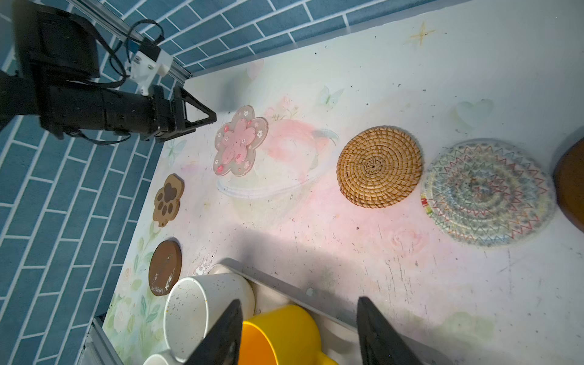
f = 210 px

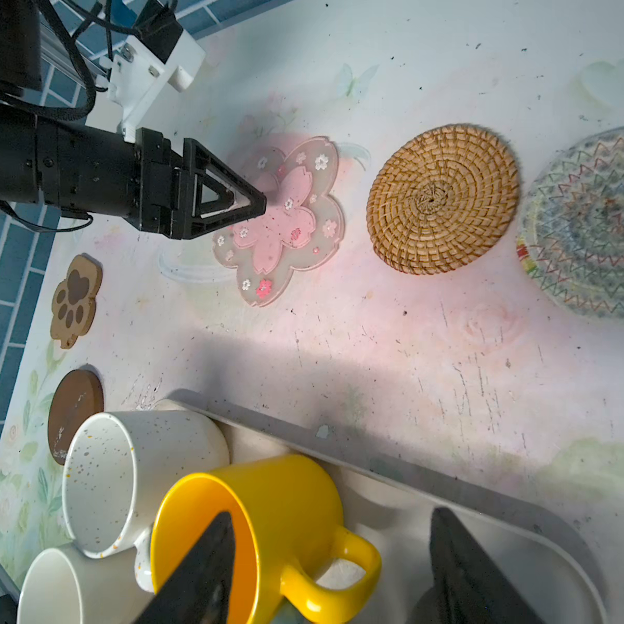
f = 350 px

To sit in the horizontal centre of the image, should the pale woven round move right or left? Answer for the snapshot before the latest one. Left.
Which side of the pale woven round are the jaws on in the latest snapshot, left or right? Left.
